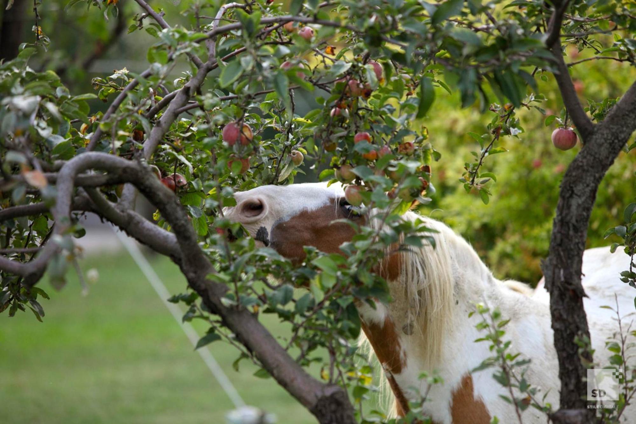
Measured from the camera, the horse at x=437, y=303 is 2.92 m away.
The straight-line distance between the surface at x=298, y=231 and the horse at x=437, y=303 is 0.46 m.
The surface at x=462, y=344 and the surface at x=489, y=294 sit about 0.22 m from each other.
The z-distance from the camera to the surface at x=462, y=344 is 2.97 m.
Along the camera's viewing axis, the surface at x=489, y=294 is 3.10 m out.
